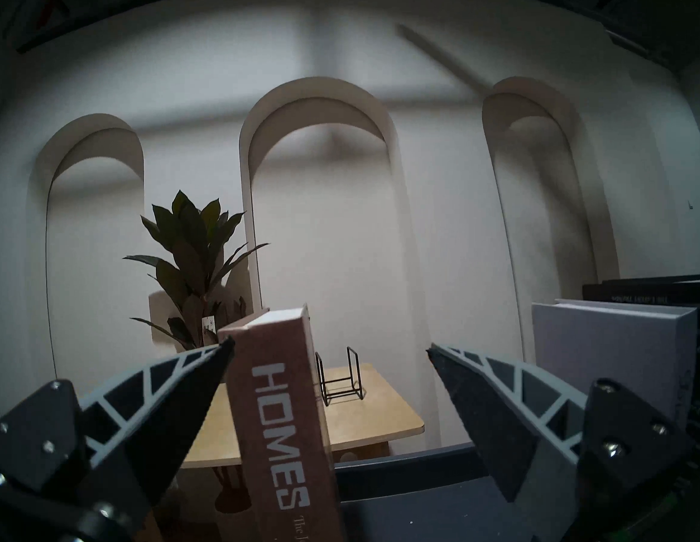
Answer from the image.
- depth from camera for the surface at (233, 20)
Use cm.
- 140.1 centimeters.
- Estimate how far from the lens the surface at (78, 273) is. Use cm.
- 138.1 centimeters.
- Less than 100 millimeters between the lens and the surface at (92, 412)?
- Yes.
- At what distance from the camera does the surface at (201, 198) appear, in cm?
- 131.7 centimeters.
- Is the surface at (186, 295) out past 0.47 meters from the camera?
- Yes.
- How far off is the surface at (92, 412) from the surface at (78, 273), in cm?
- 196.3 centimeters.
